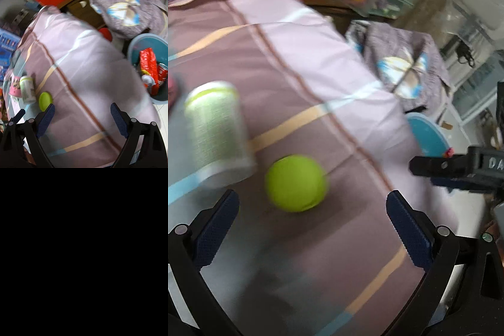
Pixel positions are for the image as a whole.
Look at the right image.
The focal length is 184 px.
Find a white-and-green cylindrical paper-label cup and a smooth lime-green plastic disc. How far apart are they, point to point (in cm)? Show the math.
White-and-green cylindrical paper-label cup: at (217, 130), depth ≈ 13.5 cm
Smooth lime-green plastic disc: at (297, 184), depth ≈ 16.4 cm
Gap in the image plane ≈ 8.0 cm
Depth gap = 16.4 - 13.5 = 2.9 cm
Straight-line distance = √(gap in the image plane² + depth gap²) = √(8.0² + 2.9²) = 8.5 cm
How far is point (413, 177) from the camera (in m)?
0.222
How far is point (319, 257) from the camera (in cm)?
15.0
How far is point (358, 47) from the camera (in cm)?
46.3
